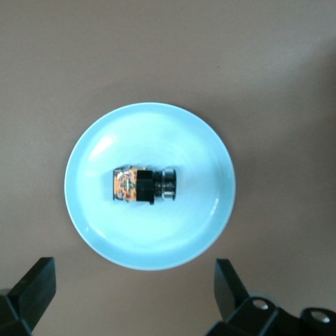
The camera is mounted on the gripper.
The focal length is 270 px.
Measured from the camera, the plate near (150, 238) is 31.9 cm away.
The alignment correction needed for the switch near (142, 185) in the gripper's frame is 0.1 cm right and 3.7 cm up.
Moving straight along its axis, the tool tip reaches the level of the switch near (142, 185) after 12.3 cm.
